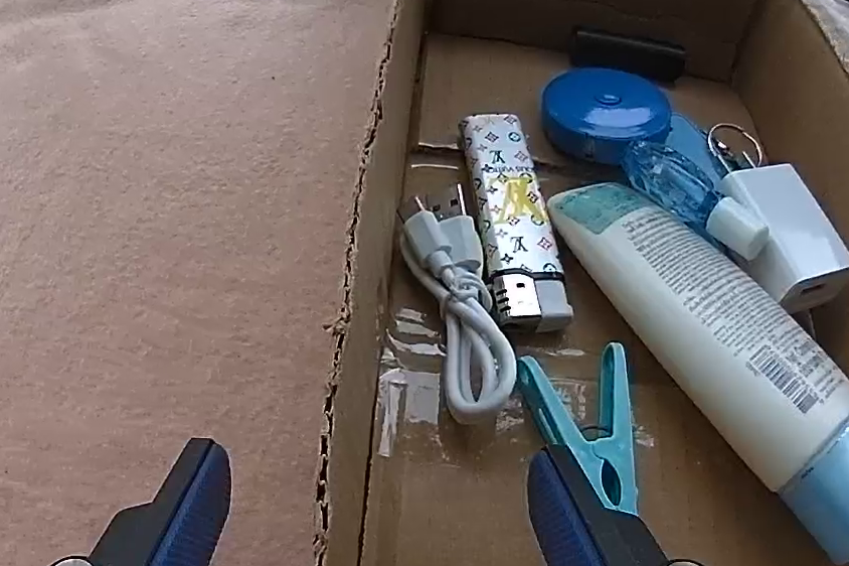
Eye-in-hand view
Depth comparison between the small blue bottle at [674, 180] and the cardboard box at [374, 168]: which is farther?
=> small blue bottle
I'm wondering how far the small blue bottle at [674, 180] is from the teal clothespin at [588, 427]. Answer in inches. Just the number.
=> 3.3
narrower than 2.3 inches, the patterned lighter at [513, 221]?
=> Yes
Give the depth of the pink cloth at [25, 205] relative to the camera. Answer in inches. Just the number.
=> 8.4
